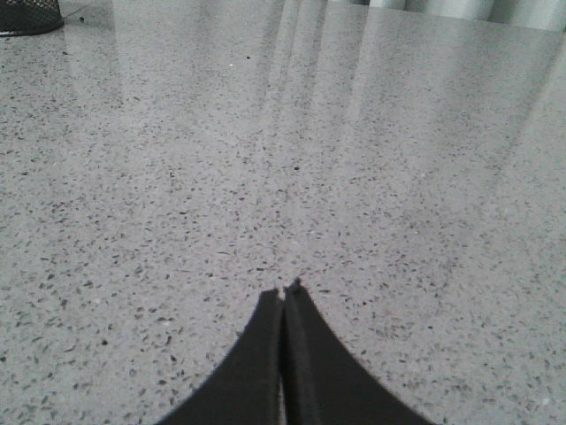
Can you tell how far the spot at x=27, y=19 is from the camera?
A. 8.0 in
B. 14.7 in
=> B
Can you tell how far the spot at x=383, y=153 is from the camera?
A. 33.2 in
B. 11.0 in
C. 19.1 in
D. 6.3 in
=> B
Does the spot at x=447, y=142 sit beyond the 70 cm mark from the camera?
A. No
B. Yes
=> A
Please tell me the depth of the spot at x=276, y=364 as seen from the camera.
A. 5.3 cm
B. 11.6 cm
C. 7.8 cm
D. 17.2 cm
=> C
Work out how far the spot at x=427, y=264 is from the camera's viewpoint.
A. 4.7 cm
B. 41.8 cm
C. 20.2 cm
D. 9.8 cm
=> C
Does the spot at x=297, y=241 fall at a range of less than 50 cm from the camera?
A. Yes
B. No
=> A
